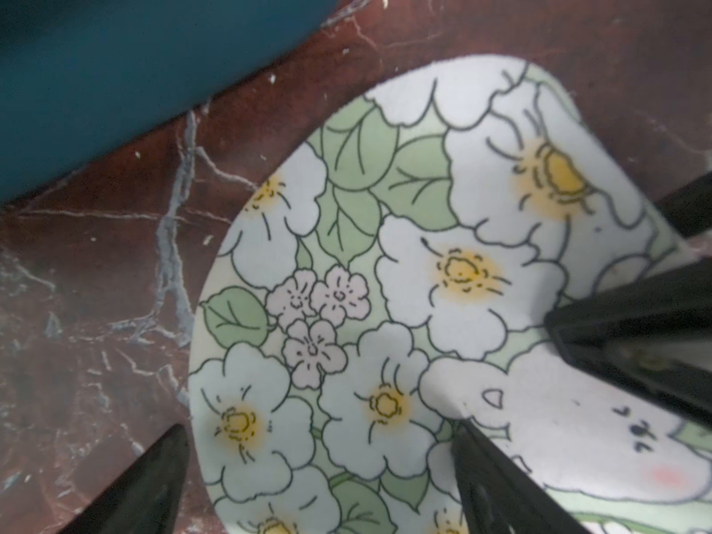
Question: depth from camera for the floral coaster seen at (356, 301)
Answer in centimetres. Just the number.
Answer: 9.4

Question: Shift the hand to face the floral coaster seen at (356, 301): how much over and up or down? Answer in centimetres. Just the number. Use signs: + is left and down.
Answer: [-1.1, -3.6]

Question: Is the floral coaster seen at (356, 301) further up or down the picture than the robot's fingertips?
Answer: up

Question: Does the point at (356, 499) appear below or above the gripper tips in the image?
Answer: below

